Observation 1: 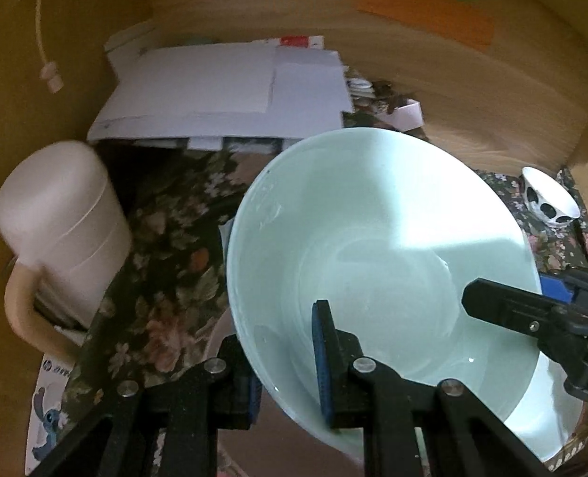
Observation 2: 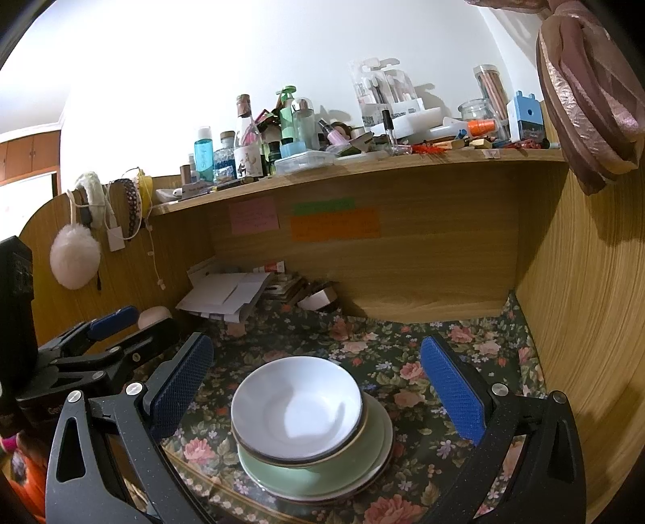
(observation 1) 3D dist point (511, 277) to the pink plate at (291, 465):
172 mm
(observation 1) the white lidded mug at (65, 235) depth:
120 mm
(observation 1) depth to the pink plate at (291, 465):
144 mm
